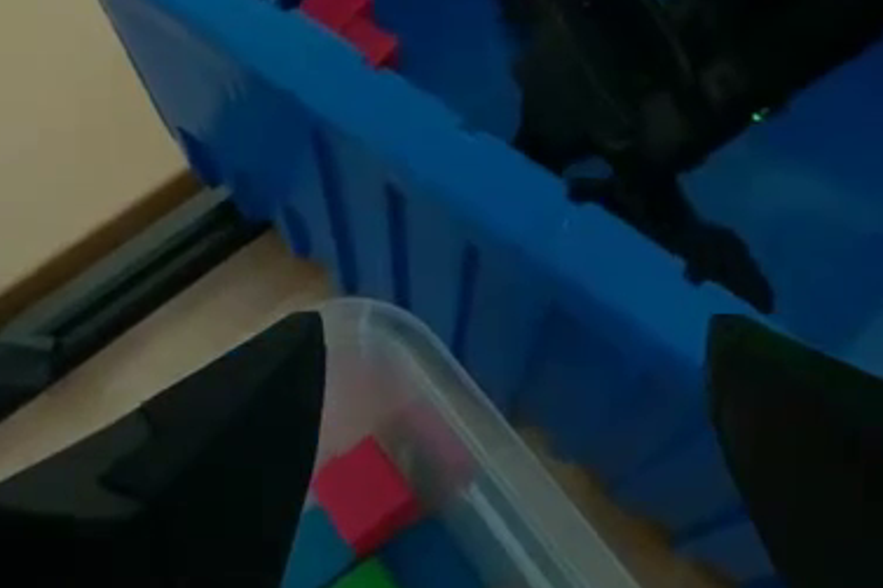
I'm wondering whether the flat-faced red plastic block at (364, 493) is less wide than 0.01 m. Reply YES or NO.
NO
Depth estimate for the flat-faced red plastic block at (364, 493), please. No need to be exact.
approx. 0.29 m
